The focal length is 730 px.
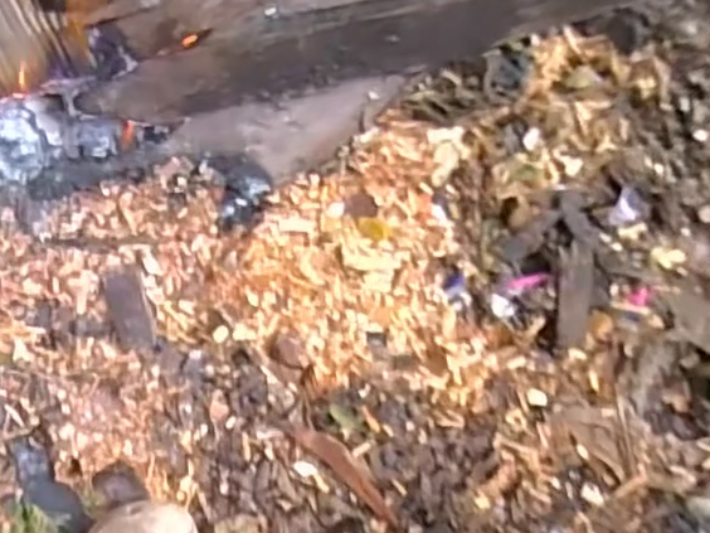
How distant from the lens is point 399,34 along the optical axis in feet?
1.923

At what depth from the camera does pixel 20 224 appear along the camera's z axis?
593 mm

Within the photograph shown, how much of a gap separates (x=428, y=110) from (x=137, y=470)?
0.397 meters

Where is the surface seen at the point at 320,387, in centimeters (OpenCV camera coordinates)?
(-3.1, 10.5, 63.3)

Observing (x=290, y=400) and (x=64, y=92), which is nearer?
(x=64, y=92)

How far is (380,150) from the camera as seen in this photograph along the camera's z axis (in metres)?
0.633

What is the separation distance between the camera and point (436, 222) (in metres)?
0.645

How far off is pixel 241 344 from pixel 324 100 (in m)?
0.220

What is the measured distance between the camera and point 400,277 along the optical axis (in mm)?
649

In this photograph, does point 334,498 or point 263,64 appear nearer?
point 263,64

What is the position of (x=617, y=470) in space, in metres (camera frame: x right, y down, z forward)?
(0.223, 0.176, 0.652)

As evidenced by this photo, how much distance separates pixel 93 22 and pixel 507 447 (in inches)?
18.99

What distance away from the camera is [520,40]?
2.121 feet

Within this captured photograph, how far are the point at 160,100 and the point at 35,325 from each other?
9.00 inches

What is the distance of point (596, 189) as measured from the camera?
0.653 meters

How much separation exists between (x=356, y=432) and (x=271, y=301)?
0.138 meters

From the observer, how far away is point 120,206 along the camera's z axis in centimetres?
60.8

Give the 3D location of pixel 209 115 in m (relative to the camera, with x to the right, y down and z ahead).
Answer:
(-0.121, -0.124, 0.598)

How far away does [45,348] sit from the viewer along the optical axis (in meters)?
0.614

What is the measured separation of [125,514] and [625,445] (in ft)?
1.409
